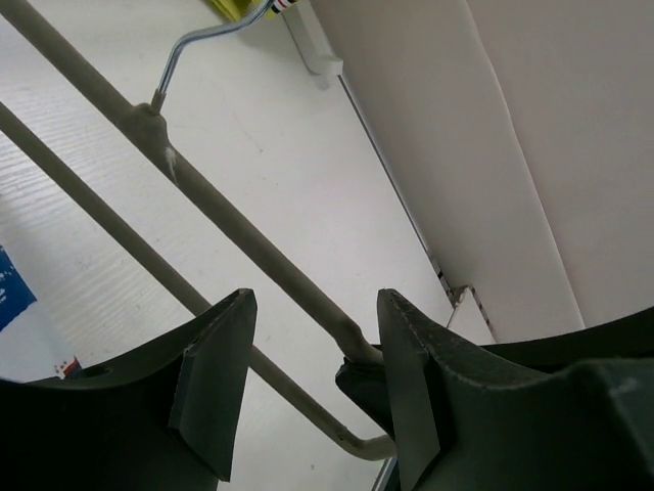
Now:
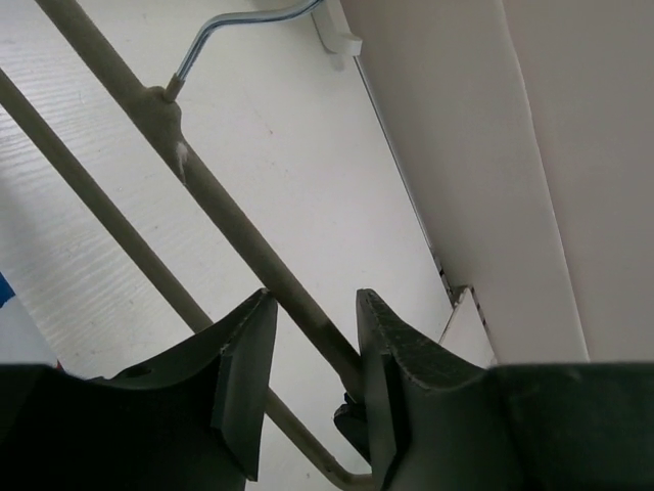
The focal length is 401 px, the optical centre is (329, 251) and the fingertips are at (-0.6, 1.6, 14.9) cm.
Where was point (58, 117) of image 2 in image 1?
[68, 149]
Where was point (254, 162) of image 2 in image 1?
[247, 178]
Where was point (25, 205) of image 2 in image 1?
[41, 226]
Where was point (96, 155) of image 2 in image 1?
[103, 180]
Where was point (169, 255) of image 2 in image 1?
[172, 263]
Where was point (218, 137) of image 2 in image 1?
[211, 158]
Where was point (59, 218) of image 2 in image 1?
[72, 235]
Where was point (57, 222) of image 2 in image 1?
[71, 239]
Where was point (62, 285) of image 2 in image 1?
[77, 293]
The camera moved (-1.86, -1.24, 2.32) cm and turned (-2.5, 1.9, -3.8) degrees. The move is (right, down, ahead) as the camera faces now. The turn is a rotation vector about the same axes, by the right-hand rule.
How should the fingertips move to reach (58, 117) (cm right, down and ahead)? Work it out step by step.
Same point in image 1: (68, 149)
Lens distortion: small
Corrected for the turn = (68, 149) rotated by (2.5, -1.9, 3.8) degrees = (53, 109)
Disparity in y = 109 - 117 = -8 px, too small to triangulate
Depth by eye ≈ 20.4 cm
Right of the camera ≈ -14.0 cm
Down from the camera ≈ -6.9 cm
From the fingertips = (right, down, depth) - fingertips = (-14.0, -6.9, 20.4) - (-0.6, 1.6, 14.9) = (-13.4, -8.5, 5.5) cm
Is that point where the fingertips would close? no
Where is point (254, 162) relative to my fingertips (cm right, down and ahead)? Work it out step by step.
Same point in image 1: (247, 178)
Lens distortion: small, but the point shifts too little to triangulate reliably
Depth by eye ≈ 30.6 cm
Right of the camera = (x - centre x) * depth / focal length = (254 - 329) * 30.6 / 401 = -5.7 cm
Down from the camera = (y - centre y) * depth / focal length = (162 - 251) * 30.6 / 401 = -6.8 cm
From the fingertips = (right, down, depth) - fingertips = (-5.7, -6.8, 30.6) - (-0.6, 1.6, 14.9) = (-5.1, -8.4, 15.7) cm
Is that point where the fingertips would close? no
